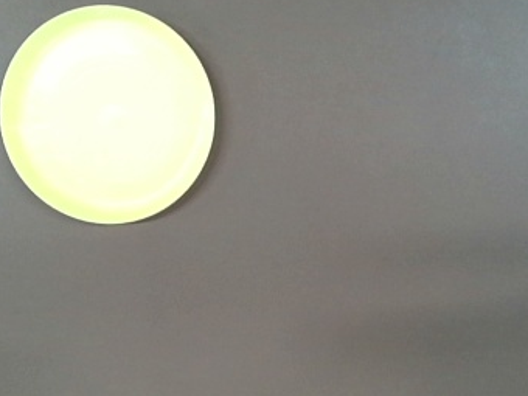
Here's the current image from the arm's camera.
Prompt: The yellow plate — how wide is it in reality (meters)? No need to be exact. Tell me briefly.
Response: Roughly 0.19 meters.

